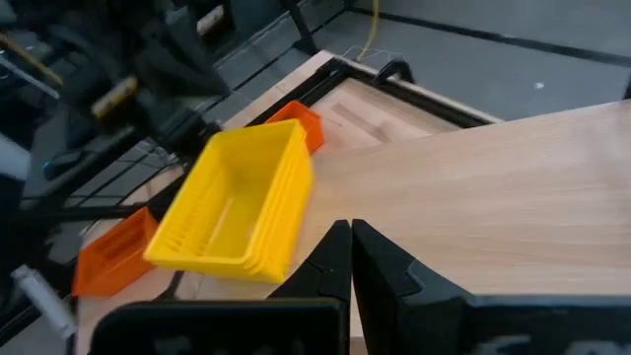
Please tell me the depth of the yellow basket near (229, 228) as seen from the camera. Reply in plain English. In this image, the depth of the yellow basket near (229, 228) is roughly 34.9 cm.
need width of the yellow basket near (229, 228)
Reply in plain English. The width of the yellow basket near (229, 228) is 12.5 cm.
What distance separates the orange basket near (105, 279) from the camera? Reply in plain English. Along the camera's viewing axis, the orange basket near (105, 279) is 57.6 cm out.
